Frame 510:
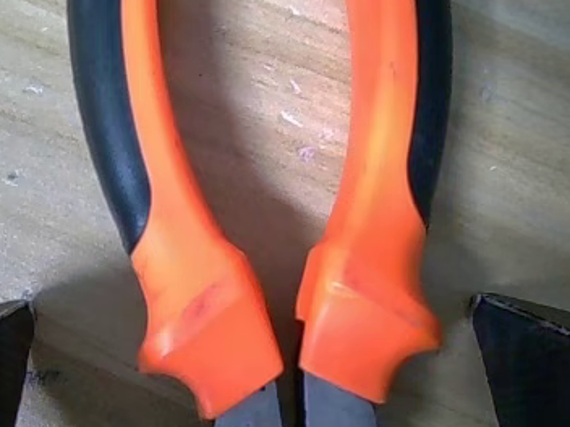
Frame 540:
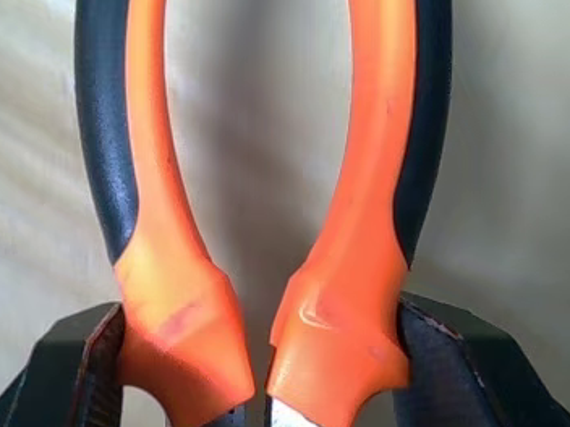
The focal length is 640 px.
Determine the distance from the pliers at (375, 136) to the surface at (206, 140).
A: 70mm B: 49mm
B: 49mm
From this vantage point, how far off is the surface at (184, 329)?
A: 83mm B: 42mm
A: 83mm
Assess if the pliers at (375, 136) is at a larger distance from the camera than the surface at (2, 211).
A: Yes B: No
B: No
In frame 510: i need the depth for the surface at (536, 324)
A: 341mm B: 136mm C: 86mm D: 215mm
C: 86mm
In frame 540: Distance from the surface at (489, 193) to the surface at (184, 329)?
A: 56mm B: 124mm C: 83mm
C: 83mm
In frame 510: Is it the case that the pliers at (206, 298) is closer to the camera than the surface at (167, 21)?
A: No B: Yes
B: Yes
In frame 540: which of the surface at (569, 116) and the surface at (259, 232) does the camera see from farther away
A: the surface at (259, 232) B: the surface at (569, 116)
B: the surface at (569, 116)
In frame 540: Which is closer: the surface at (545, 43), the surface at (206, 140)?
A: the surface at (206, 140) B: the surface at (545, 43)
A: the surface at (206, 140)
